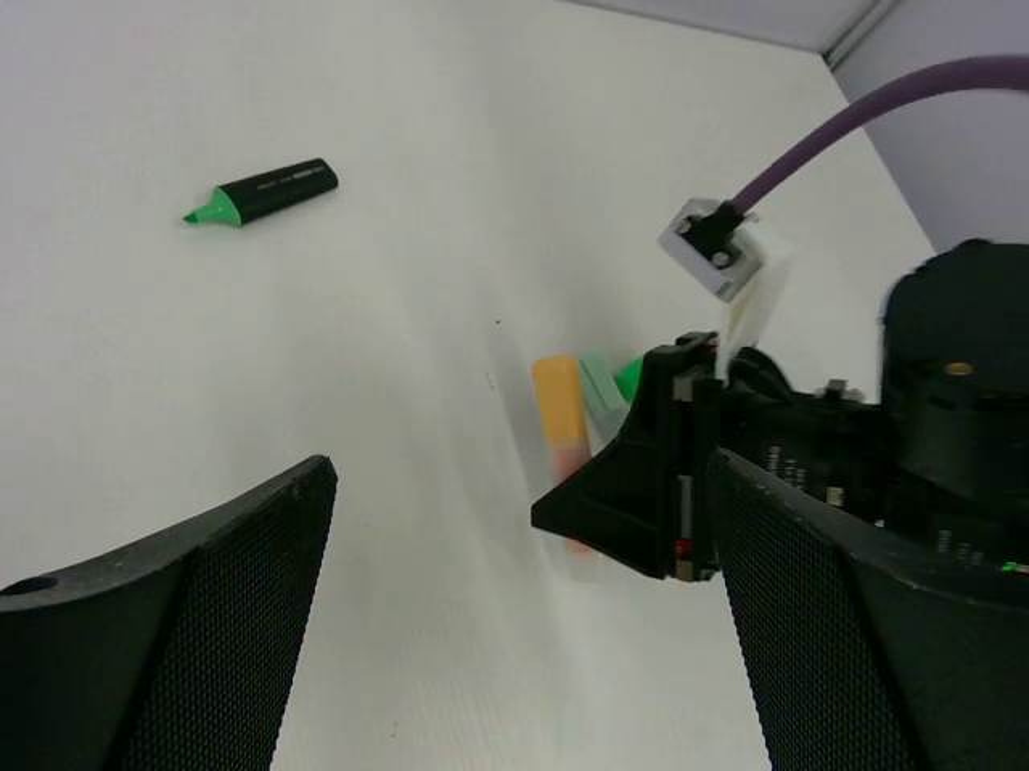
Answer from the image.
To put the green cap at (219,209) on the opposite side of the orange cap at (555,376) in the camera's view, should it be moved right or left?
right

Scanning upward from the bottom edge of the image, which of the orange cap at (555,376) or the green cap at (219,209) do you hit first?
the orange cap

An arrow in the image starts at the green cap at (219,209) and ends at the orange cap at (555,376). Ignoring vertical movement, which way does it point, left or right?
right

